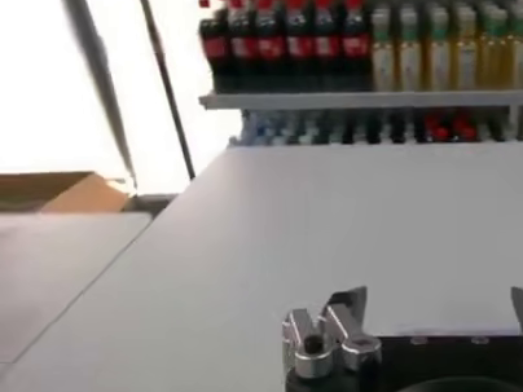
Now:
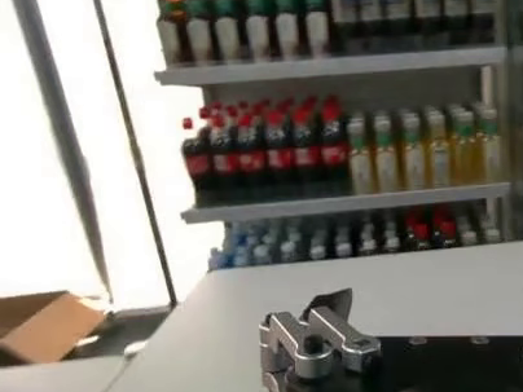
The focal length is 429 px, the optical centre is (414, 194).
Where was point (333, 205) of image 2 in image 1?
[353, 100]
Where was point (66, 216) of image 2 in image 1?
[86, 97]
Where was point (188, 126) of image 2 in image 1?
[204, 4]
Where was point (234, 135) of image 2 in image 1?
[253, 18]
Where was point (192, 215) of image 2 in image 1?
[210, 100]
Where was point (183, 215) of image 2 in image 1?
[201, 100]
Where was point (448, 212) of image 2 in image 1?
[469, 118]
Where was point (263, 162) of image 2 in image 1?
[282, 49]
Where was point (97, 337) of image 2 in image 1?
hidden
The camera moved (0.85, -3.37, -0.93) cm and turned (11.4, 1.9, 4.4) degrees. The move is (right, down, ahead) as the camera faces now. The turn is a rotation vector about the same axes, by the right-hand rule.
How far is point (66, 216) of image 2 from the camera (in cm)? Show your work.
In image 1: (86, 97)
Lens distortion: small
Corrected for the turn = (86, 97) rotated by (-11.4, -1.9, -4.4) degrees = (66, 208)
Shift in y = 208 - 216 = -8 px, too small to triangulate
Depth by eye ≈ 173.8 cm
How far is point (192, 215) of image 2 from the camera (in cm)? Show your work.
In image 1: (210, 100)
Lens distortion: small
Corrected for the turn = (210, 100) rotated by (-11.4, -1.9, -4.4) degrees = (193, 202)
Shift in y = 202 - 215 = -13 px
Pixels from centre = 202 - 194 = 8 px
Depth = (focal length * move down - pixels from centre * move ahead) / shift = (429 * (-3.37) - 8 * (-0.93)) / (-13) = (-1445.73 - (-7.44)) / (-13) = -1438.29 / (-13) = 110.6 cm
